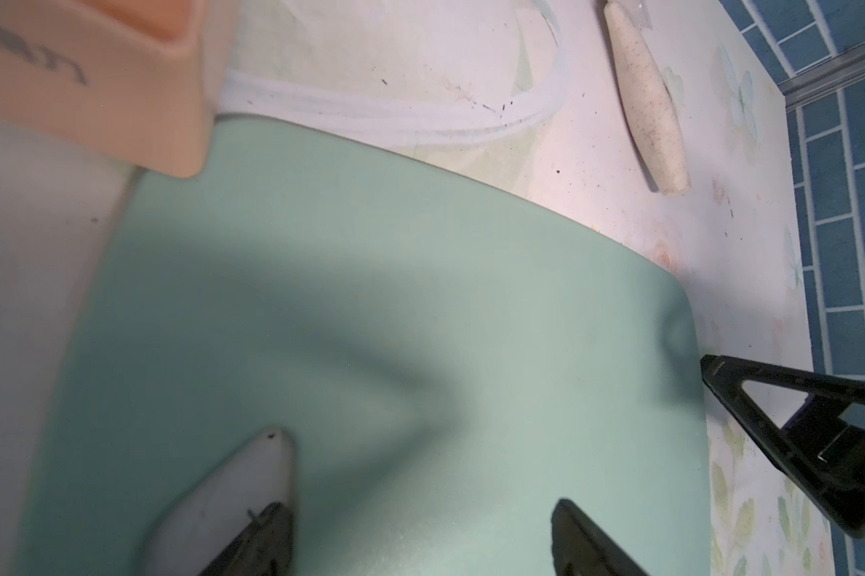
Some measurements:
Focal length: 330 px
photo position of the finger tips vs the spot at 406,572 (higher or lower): Higher.
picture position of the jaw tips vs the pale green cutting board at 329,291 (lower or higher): Lower.
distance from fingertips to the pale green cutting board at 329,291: 6 cm.
